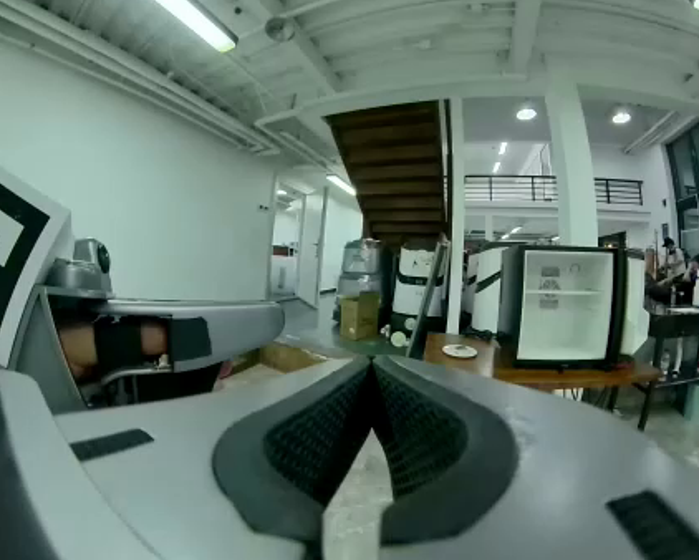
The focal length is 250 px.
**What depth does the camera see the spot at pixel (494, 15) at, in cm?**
about 147.9 centimetres

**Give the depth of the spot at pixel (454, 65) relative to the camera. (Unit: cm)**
about 229.1 centimetres

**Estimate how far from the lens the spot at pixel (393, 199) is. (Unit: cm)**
about 505.1 centimetres

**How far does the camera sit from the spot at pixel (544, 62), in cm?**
about 183.7 centimetres

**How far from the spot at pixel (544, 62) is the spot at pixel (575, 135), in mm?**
about 1103 millimetres

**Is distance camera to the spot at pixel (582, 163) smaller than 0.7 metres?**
no

